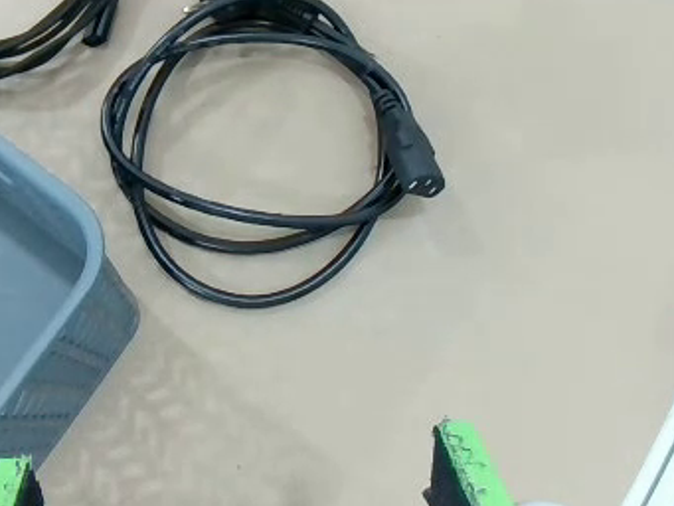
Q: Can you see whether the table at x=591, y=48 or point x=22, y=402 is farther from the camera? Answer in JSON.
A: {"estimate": "table at x=591, y=48"}
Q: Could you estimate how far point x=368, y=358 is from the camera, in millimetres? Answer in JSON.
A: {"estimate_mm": 348}
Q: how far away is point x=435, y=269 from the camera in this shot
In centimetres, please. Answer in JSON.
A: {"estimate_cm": 36.2}
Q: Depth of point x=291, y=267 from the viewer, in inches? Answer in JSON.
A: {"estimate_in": 13.9}
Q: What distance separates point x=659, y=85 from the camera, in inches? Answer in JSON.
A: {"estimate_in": 15.8}
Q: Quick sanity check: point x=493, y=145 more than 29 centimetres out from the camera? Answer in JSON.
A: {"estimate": true}
